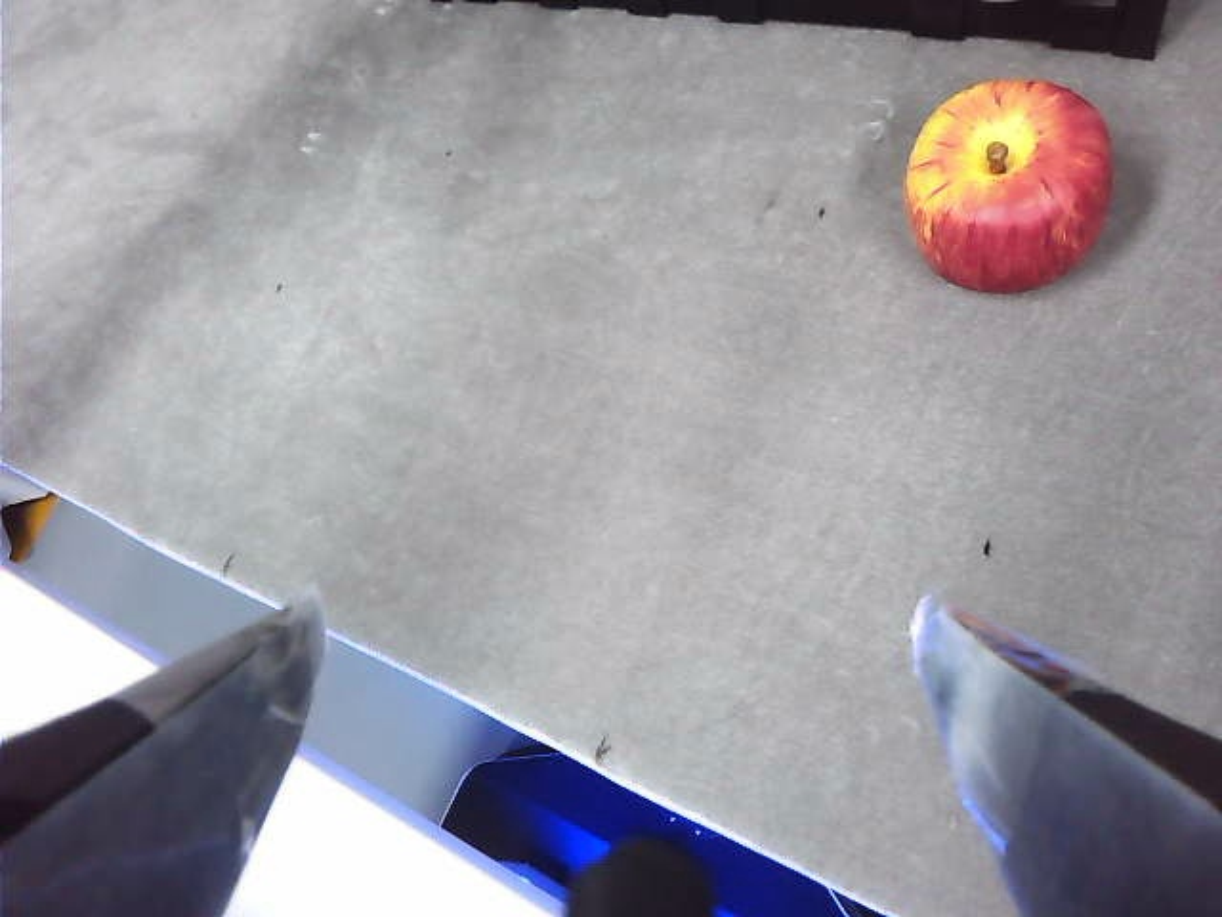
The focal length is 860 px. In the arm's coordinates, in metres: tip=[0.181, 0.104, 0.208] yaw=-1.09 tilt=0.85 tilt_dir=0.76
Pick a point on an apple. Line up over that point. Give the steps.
Apple: pixel (1007, 182)
Spot straight below the gripper: (793, 759)
Offset right in the picture ~ 0.095 m
Offset up in the picture ~ 0.176 m
Picture right, in the arm's axes = (cos(yaw), sin(yaw)) = (cos(-1.09), sin(-1.09)) = (0.462, -0.887)
Picture up, in the arm's axes = (-sin(yaw), cos(yaw)) = (0.887, 0.462)
Move = offset right * picture right + offset up * picture up = 0.095 * (0.462, -0.887) + 0.176 * (0.887, 0.462) = (0.200, -0.003) m
Goal = tip + move = (0.181, 0.104) + (0.200, -0.003) = (0.381, 0.101) m
Length of the move = sqrt(0.200**2 + (-0.003)**2) = 0.200 m
Already lined up (within 0.02 m)? 0.200 >= 0.02, so no
